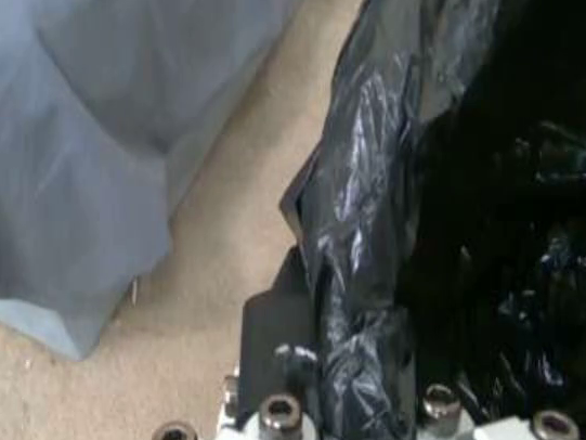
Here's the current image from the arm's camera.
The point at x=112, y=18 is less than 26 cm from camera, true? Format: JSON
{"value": false}
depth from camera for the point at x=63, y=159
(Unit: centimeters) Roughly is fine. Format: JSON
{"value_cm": 36}
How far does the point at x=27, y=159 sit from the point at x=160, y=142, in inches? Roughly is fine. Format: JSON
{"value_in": 6}
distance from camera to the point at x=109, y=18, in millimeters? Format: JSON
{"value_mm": 394}
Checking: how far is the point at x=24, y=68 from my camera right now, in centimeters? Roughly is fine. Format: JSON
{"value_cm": 33}
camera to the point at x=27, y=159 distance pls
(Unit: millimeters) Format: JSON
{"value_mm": 350}
